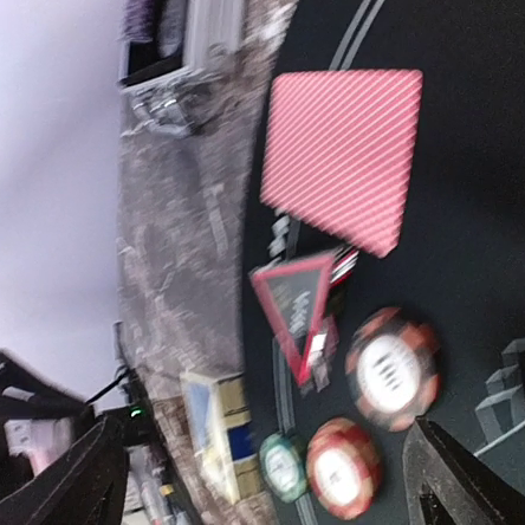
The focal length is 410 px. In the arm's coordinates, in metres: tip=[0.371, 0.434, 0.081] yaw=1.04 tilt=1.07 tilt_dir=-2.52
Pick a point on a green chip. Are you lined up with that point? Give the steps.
Green chip: at (282, 459)
Where the gripper would land if it went straight down: (413, 389)
Gap right in the image ≈ -0.082 m
Gap up in the image ≈ -0.076 m
Image right, in the arm's axes = (cos(yaw), sin(yaw)) = (cos(1.04), sin(1.04)) = (0.506, 0.862)
Image up, in the arm's axes = (-sin(yaw), cos(yaw)) = (-0.862, 0.506)
Move = gap right × image right + gap up × image up = -0.082 × (0.506, 0.862) + (-0.076) × (-0.862, 0.506) = (0.024, -0.109) m
Goal = tip + move = (0.371, 0.434) + (0.024, -0.109) = (0.395, 0.325) m
Distance to move = √(0.024² + (-0.109)²) = 0.112 m
Lined up (within 0.02 m)? 0.112 ≥ 0.02, so no
